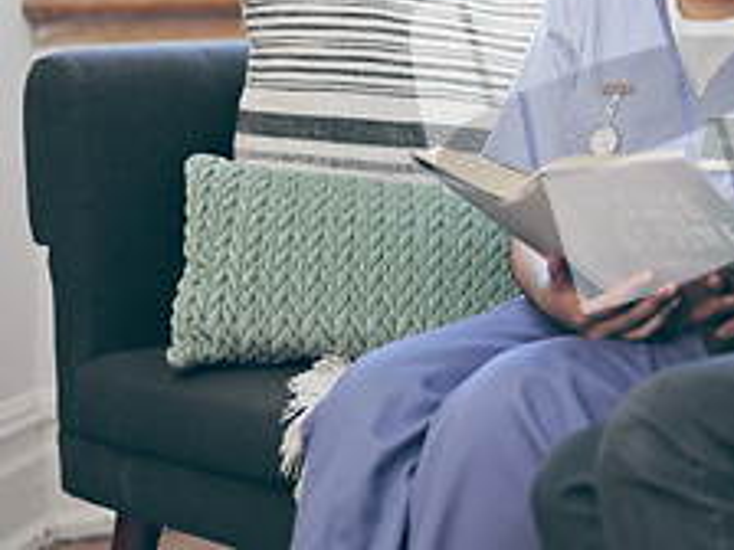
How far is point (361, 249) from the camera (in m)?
3.335
